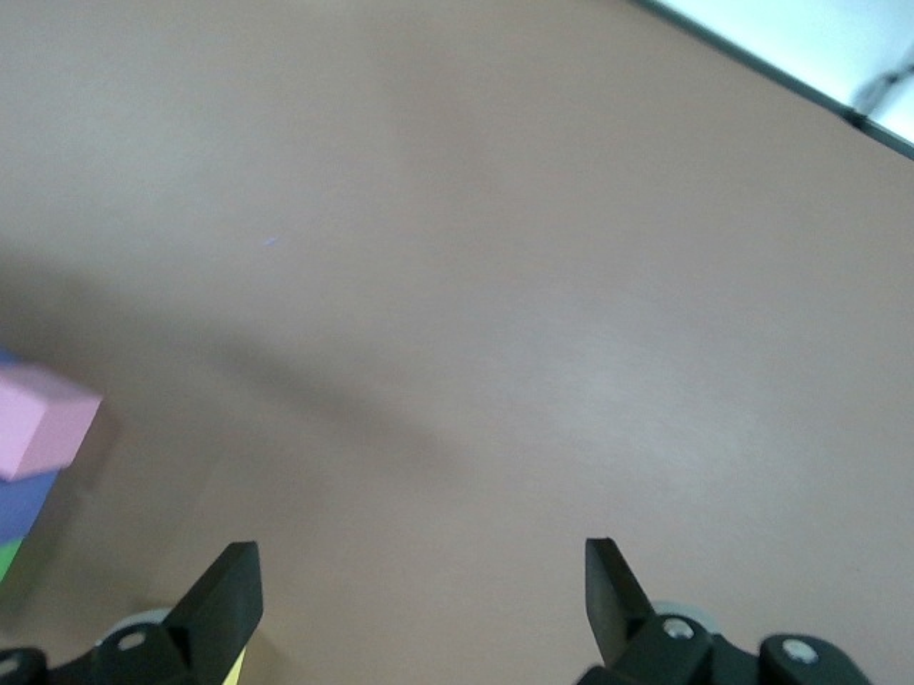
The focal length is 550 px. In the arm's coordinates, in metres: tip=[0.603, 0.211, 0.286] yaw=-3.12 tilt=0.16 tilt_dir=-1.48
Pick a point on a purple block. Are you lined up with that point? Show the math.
Purple block: at (23, 495)
Where the gripper would land: (448, 433)
Error right in the picture ~ -0.331 m
Error up in the picture ~ -0.041 m
Picture right, in the arm's axes = (cos(yaw), sin(yaw)) = (cos(-3.12), sin(-3.12)) = (-1.000, -0.022)
Picture up, in the arm's axes = (-sin(yaw), cos(yaw)) = (0.022, -1.000)
Move = error right * picture right + error up * picture up = -0.331 * (-1.000, -0.022) + (-0.041) * (0.022, -1.000) = (0.330, 0.048) m
New position = tip + move = (0.603, 0.211) + (0.330, 0.048) = (0.933, 0.259) m
Distance to move = sqrt(0.330**2 + 0.048**2) = 0.333 m
Lined up (within 0.02 m)? 0.333 >= 0.02, so no
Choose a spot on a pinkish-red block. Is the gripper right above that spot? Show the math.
Pinkish-red block: at (46, 410)
Where the gripper would land: (448, 433)
Error right in the picture ~ -0.284 m
Error up in the picture ~ 0.027 m
Picture right, in the arm's axes = (cos(yaw), sin(yaw)) = (cos(-3.12), sin(-3.12)) = (-1.000, -0.022)
Picture up, in the arm's axes = (-sin(yaw), cos(yaw)) = (0.022, -1.000)
Move = error right * picture right + error up * picture up = -0.284 * (-1.000, -0.022) + 0.027 * (0.022, -1.000) = (0.285, -0.021) m
New position = tip + move = (0.603, 0.211) + (0.285, -0.021) = (0.888, 0.190) m
Distance to move = sqrt(0.285**2 + (-0.021)**2) = 0.286 m
Lined up (within 0.02 m)? 0.286 >= 0.02, so no
